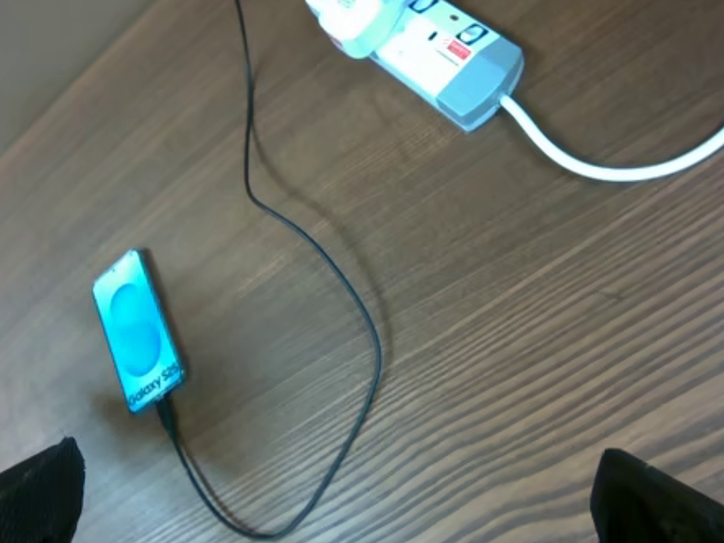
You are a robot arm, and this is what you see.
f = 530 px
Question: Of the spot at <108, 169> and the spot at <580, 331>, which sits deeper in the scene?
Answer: the spot at <108, 169>

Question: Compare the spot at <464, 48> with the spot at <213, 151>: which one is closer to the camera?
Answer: the spot at <464, 48>

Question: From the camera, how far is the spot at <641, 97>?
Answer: 35.9 cm

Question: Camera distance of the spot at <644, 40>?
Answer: 36.7 cm

